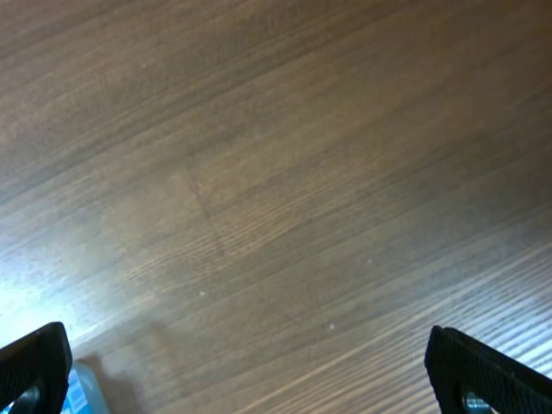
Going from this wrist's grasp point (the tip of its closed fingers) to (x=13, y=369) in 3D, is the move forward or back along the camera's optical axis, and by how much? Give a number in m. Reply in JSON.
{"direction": "back", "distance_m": 0.025}

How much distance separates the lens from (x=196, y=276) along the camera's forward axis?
1.105 feet

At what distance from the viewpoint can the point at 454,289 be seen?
0.337 meters

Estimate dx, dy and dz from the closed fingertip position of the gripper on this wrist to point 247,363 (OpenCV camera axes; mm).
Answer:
(-20, 105, 236)

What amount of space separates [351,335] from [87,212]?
0.873ft

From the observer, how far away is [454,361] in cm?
8.6

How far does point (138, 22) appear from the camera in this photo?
0.356 meters

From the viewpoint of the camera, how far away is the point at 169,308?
334 millimetres

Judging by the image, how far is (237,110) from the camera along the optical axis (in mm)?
350

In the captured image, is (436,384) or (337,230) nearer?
(436,384)

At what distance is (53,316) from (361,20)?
402 mm

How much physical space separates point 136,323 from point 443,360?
30.3 centimetres

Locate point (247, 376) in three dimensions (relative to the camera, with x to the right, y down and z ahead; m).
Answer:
(-0.025, 0.150, 0.330)

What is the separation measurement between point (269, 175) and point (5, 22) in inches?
12.04

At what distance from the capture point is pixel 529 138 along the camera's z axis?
1.147 feet

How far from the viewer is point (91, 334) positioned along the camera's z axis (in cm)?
33.2

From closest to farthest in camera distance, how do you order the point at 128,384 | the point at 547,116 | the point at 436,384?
the point at 436,384 < the point at 128,384 < the point at 547,116

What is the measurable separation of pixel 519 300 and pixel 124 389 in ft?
1.180

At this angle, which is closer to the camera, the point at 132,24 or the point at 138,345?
the point at 138,345

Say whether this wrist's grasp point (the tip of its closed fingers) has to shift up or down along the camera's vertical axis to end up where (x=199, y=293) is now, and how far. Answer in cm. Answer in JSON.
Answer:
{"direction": "down", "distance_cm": 4.4}

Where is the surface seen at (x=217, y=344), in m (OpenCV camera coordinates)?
(-0.052, 0.123, 0.332)

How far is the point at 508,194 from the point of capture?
34.5cm

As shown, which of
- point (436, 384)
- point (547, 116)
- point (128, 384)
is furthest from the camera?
point (547, 116)

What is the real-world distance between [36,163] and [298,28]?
283mm

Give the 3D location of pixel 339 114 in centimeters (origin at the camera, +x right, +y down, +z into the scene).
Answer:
(5.9, -8.6, 35.0)

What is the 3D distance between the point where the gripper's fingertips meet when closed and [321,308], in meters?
0.251
